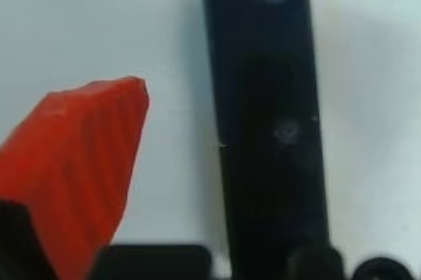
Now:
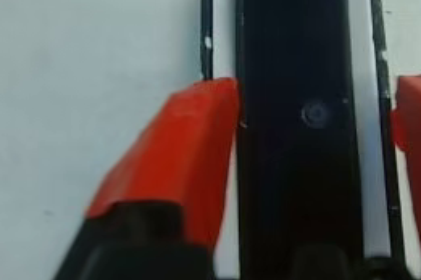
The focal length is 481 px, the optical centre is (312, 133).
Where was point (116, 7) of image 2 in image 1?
out of view
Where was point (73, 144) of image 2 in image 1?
out of view
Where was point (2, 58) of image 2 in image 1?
out of view
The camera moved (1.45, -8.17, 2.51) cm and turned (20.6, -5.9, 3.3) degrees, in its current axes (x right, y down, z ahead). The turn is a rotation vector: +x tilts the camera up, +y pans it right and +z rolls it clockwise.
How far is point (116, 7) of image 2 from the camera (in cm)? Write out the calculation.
In image 1: out of view, so can't triangulate
Depth by eye ≈ 15.6 cm
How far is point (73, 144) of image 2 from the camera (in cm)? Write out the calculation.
In image 1: out of view, so can't triangulate
Depth by eye ≈ 14.3 cm
